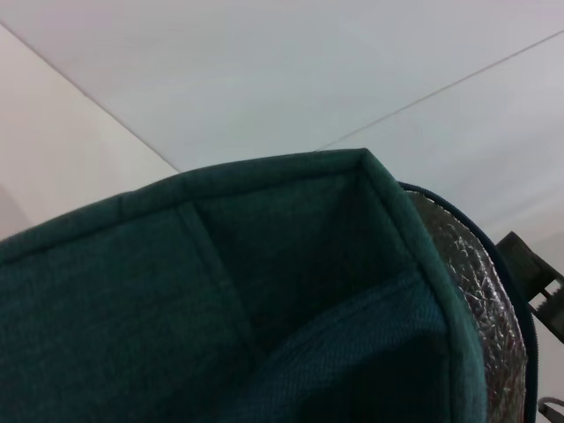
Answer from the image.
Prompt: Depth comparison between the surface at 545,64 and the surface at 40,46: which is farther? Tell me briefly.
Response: The surface at 545,64.

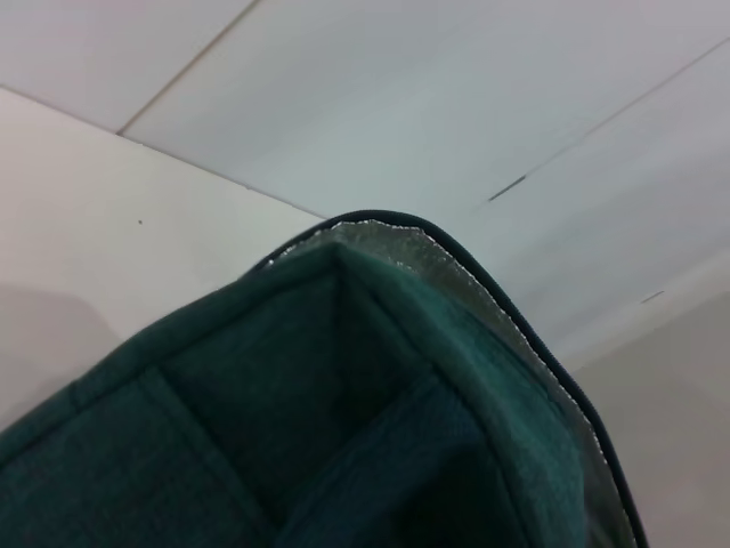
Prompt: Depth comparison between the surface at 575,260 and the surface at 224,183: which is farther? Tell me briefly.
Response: The surface at 575,260.

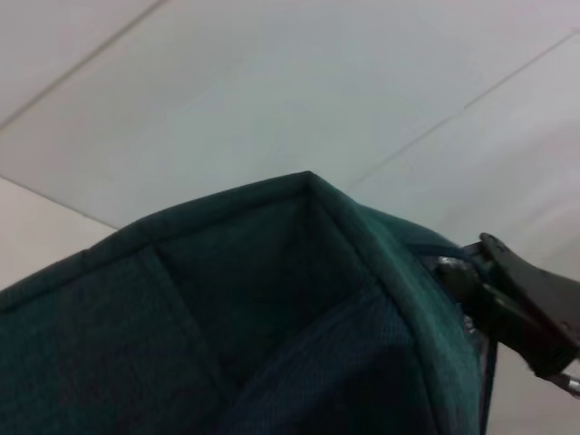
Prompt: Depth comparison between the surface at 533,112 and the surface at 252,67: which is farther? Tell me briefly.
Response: The surface at 533,112.

